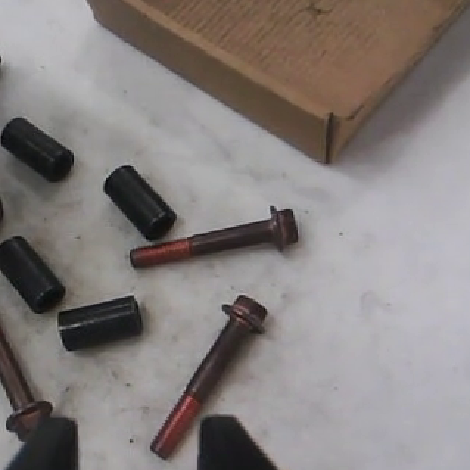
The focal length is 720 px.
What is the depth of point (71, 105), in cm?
37.0
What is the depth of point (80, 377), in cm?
31.6
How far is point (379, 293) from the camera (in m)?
0.307
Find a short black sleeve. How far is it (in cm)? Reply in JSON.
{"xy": [99, 321], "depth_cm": 30.8}
